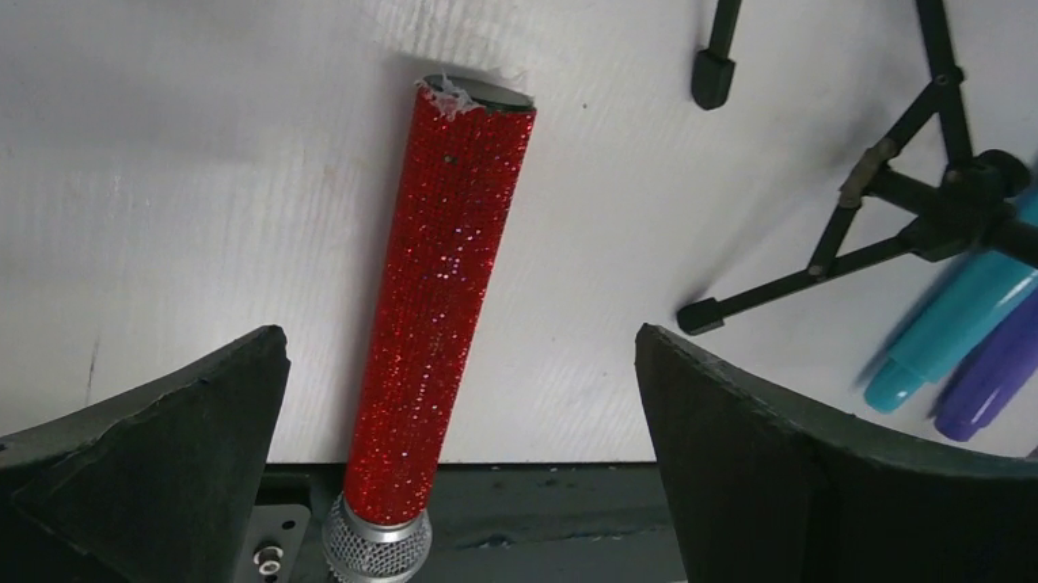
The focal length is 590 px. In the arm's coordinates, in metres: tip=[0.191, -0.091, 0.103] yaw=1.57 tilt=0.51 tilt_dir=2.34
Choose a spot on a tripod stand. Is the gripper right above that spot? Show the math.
Tripod stand: pixel (964, 213)
Spot straight below the gripper: (405, 243)
Offset right in the image ~ 0.224 m
Offset up in the image ~ -0.012 m (measured in the arm's xy plane; from this camera angle, the point appears above the landing spot)
Image right, in the arm's axes = (cos(yaw), sin(yaw)) = (cos(1.57), sin(1.57)) = (0.001, 1.000)
Image up, in the arm's axes = (-sin(yaw), cos(yaw)) = (-1.000, 0.001)
Move = offset right * image right + offset up * image up = 0.224 * (0.001, 1.000) + (-0.012) * (-1.000, 0.001) = (0.012, 0.224) m
Goal = tip + move = (0.191, -0.091) + (0.012, 0.224) = (0.203, 0.133) m
Distance to move = sqrt(0.012**2 + 0.224**2) = 0.224 m
Lined up (within 0.02 m)? 0.224 >= 0.02, so no
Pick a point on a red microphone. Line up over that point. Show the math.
Red microphone: pixel (472, 122)
Spot straight below the gripper: (405, 243)
Offset right in the image ~ 0.021 m
Offset up in the image ~ 0.039 m
Image right, in the arm's axes = (cos(yaw), sin(yaw)) = (cos(1.57), sin(1.57)) = (0.001, 1.000)
Image up, in the arm's axes = (-sin(yaw), cos(yaw)) = (-1.000, 0.001)
Move = offset right * image right + offset up * image up = 0.021 * (0.001, 1.000) + 0.039 * (-1.000, 0.001) = (-0.039, 0.021) m
Goal = tip + move = (0.191, -0.091) + (-0.039, 0.021) = (0.152, -0.070) m
Distance to move = sqrt((-0.039)**2 + 0.021**2) = 0.044 m
Lined up before moving (within 0.02 m)? 0.044 >= 0.02, so no
